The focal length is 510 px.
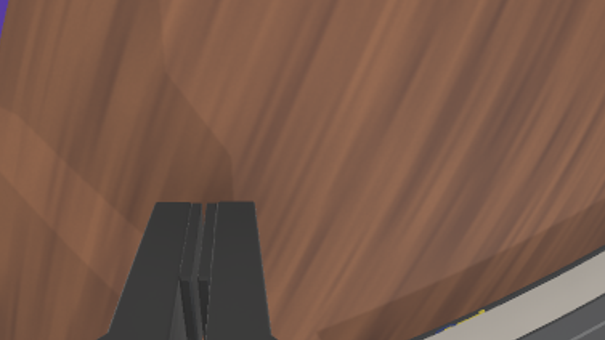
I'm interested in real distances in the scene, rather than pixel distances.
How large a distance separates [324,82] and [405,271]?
5.7 centimetres

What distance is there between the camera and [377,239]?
128 millimetres

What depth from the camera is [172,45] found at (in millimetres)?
103

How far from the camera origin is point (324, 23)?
0.104 m

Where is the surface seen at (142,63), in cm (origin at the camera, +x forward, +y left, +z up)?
(10.4, 3.4, 2.3)

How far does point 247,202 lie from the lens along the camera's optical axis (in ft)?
0.361

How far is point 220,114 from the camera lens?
11.1 cm

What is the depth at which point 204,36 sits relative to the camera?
10.3 centimetres

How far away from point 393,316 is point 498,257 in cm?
3.4

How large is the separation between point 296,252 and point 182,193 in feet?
0.106

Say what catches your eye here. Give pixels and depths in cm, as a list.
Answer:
- book (597, 339): 13.1 cm

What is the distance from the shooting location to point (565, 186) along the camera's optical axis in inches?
5.01

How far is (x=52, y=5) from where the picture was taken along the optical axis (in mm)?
96

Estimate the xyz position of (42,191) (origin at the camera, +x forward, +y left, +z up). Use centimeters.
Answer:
(11.4, 6.4, -0.5)
